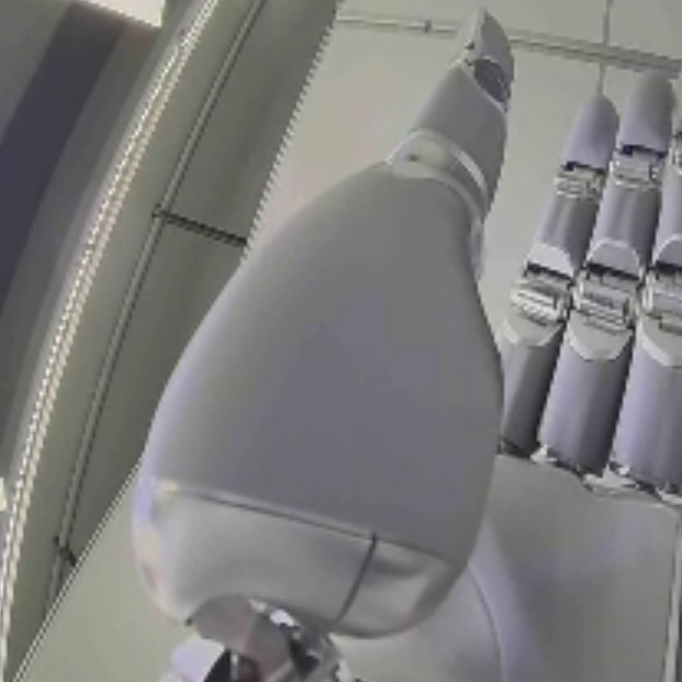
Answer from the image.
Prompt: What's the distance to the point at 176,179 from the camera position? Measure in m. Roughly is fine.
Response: 1.87 m

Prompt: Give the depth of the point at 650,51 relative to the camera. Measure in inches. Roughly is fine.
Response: 31 in

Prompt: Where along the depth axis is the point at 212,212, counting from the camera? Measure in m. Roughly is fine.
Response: 1.80 m

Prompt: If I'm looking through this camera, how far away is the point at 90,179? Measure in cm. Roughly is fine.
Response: 155 cm

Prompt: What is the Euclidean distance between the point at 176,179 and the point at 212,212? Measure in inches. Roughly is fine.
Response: 10 in

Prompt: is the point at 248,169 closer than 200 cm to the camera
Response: yes

